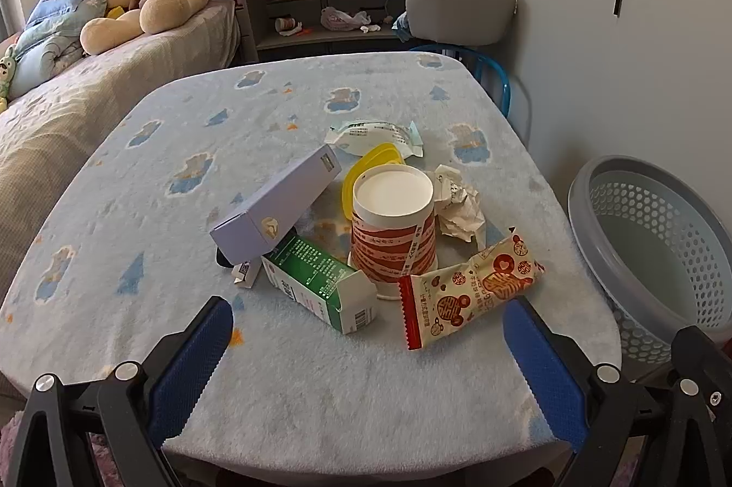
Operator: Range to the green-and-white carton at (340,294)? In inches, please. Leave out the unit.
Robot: 8.0
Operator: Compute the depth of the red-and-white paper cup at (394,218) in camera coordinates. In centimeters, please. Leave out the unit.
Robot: 20.1
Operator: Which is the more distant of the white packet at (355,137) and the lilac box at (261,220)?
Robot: white packet
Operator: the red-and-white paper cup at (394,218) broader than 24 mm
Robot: Yes.
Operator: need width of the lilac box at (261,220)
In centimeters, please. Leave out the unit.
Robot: 3.5
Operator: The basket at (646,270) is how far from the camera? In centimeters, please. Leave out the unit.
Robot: 37.1
